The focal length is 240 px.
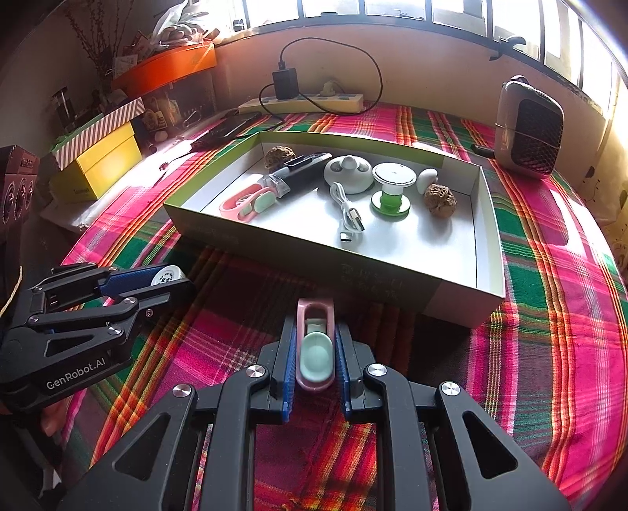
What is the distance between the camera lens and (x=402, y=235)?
6.66 inches

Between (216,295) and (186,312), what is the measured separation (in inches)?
0.97

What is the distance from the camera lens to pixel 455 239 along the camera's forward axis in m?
0.16

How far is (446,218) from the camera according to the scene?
176 mm

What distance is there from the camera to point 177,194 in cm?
17.7

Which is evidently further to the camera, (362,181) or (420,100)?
(420,100)

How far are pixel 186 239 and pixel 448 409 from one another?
0.21 m

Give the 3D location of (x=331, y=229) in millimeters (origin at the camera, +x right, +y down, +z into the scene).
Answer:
(15, -26, 179)

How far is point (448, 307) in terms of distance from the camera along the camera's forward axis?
113 millimetres

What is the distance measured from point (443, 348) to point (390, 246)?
3.13 inches

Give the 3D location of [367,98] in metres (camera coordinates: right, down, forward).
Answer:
(0.125, -0.373, 0.446)

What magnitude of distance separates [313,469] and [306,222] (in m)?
0.17

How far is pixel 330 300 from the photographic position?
118 mm

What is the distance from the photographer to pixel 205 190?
207 mm

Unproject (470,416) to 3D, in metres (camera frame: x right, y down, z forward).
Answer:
(0.048, 0.046, 0.050)

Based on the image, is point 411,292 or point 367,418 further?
point 411,292

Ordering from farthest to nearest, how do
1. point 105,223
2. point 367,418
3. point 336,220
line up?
1. point 105,223
2. point 336,220
3. point 367,418

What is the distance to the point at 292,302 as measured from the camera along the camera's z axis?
0.14 m

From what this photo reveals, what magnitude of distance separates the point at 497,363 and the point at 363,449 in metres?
0.09

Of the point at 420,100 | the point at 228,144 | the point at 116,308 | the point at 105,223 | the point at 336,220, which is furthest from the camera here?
the point at 420,100

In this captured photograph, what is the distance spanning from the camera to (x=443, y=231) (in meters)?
0.17

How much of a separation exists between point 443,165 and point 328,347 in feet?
0.63
